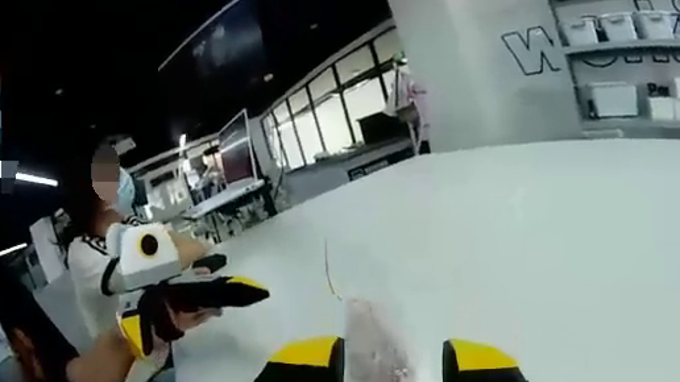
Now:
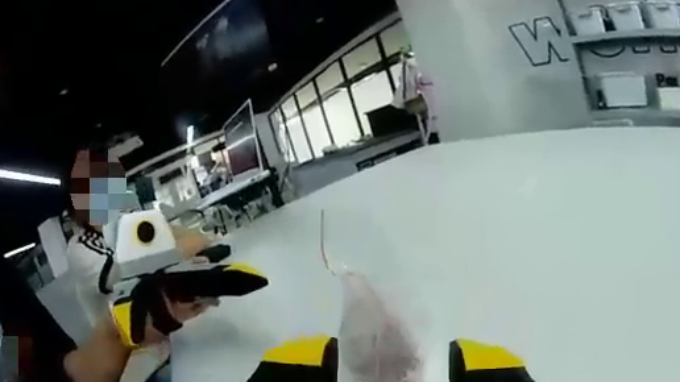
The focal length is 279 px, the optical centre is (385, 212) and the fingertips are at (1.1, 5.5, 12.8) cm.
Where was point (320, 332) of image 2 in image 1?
[326, 333]
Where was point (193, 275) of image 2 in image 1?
[195, 287]
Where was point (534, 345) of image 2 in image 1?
[527, 351]
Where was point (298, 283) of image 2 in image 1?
[296, 294]
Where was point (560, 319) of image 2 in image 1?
[547, 328]
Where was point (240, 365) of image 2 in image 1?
[240, 376]
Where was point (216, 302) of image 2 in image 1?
[219, 312]
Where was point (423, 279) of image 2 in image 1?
[416, 290]
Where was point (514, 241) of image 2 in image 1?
[502, 255]
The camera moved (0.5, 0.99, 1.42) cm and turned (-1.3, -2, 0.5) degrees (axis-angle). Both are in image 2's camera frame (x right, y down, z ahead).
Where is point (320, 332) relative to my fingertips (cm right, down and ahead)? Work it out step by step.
Same point in image 1: (326, 333)
Lens distortion: too large to triangulate
Depth ≈ 23.3 cm
Right of the camera ≈ -5.9 cm
Down from the camera ≈ 11.0 cm
Offset = (right, down, depth) − fingertips = (-5.9, 11.0, 23.3) − (1.1, 5.5, 12.8) = (-7.0, 5.5, 10.5) cm
Is that point where the fingertips would close? no
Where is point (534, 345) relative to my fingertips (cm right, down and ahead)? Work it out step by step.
Same point in image 1: (527, 351)
Lens distortion: too large to triangulate
Depth ≈ 14.9 cm
Right of the camera ≈ 9.8 cm
Down from the camera ≈ 8.8 cm
Offset = (right, down, depth) − fingertips = (9.8, 8.8, 14.9) − (1.1, 5.5, 12.8) = (8.7, 3.3, 2.1) cm
Is that point where the fingertips would close? no
